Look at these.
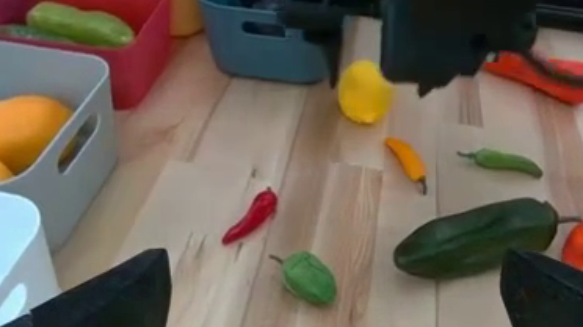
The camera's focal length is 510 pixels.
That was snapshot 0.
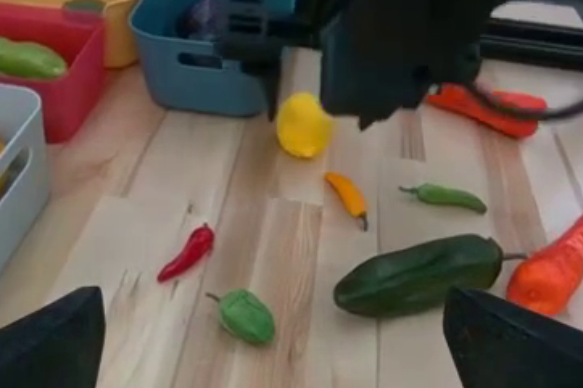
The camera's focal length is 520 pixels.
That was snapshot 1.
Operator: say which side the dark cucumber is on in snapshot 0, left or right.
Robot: Right
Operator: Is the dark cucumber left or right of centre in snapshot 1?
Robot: Right
